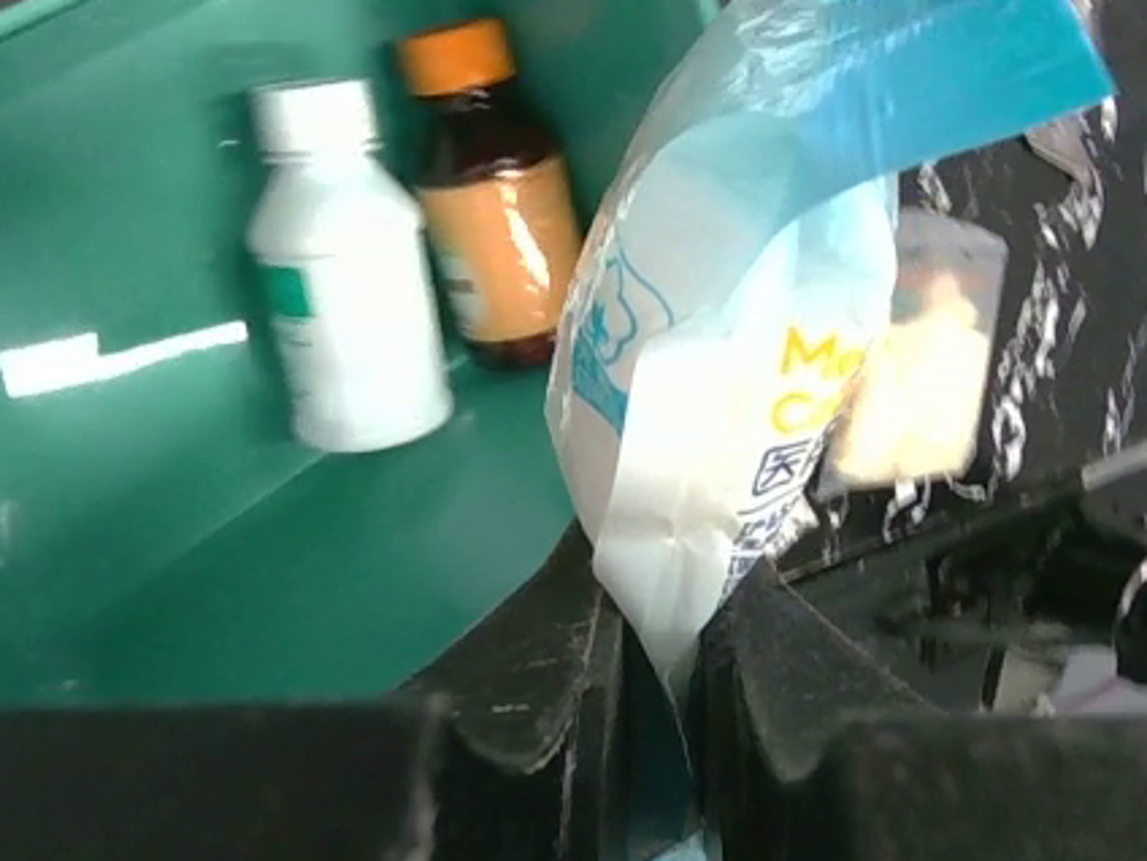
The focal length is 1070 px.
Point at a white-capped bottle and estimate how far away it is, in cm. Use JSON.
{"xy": [336, 231], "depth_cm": 27.8}
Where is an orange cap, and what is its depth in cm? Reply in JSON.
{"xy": [463, 55], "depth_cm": 29.2}
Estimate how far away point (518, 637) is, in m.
0.090
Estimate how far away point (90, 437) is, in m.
0.292
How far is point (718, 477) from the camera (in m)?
0.097
